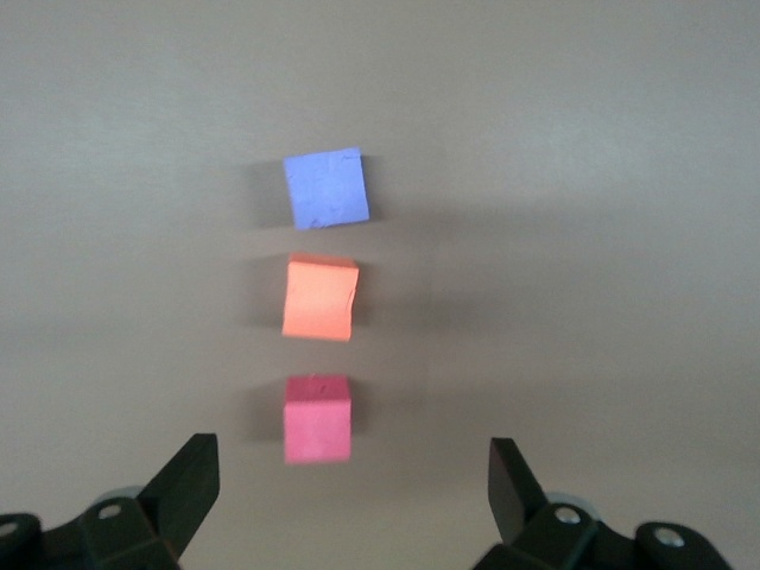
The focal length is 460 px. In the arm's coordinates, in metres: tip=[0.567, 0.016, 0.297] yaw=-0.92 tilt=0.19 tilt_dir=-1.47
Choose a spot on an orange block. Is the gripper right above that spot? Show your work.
Orange block: pixel (321, 279)
Going straight down, the gripper lands at: (325, 309)
Gap right in the picture: about -0.003 m
Gap up in the picture: about 0.027 m
Picture right, in the arm's axes = (cos(yaw), sin(yaw)) = (cos(-0.92), sin(-0.92)) = (0.606, -0.796)
Picture up, in the arm's axes = (-sin(yaw), cos(yaw)) = (0.796, 0.606)
Move = gap right * picture right + gap up * picture up = -0.003 * (0.606, -0.796) + 0.027 * (0.796, 0.606) = (0.020, 0.019) m
Goal = tip + move = (0.567, 0.016) + (0.020, 0.019) = (0.587, 0.035) m
Distance to move = sqrt(0.020^2 + 0.019^2) = 0.028 m
Lined up (within 0.02 m)? 0.028 >= 0.02, so no
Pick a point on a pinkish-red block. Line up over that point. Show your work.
Pinkish-red block: pixel (317, 400)
Going straight down, the gripper lands at: (325, 309)
Gap right in the picture: about -0.011 m
Gap up in the picture: about -0.087 m
Picture right, in the arm's axes = (cos(yaw), sin(yaw)) = (cos(-0.92), sin(-0.92)) = (0.606, -0.796)
Picture up, in the arm's axes = (-sin(yaw), cos(yaw)) = (0.796, 0.606)
Move = gap right * picture right + gap up * picture up = -0.011 * (0.606, -0.796) + (-0.087) * (0.796, 0.606) = (-0.076, -0.044) m
Goal = tip + move = (0.567, 0.016) + (-0.076, -0.044) = (0.491, -0.028) m
Distance to move = sqrt((-0.076)^2 + (-0.044)^2) = 0.088 m
Already lined up (within 0.02 m)? 0.088 >= 0.02, so no
